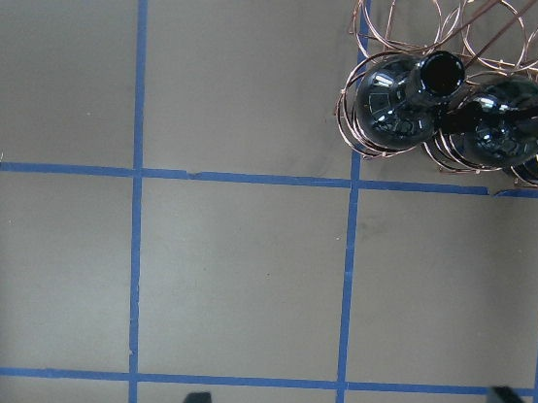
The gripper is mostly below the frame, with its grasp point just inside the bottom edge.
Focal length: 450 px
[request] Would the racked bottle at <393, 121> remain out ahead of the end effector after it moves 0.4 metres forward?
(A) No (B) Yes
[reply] (A) No
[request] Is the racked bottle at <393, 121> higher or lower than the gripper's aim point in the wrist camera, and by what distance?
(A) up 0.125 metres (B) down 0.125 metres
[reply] (A) up 0.125 metres
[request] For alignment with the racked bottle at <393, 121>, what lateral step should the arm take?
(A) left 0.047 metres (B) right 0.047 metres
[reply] (B) right 0.047 metres
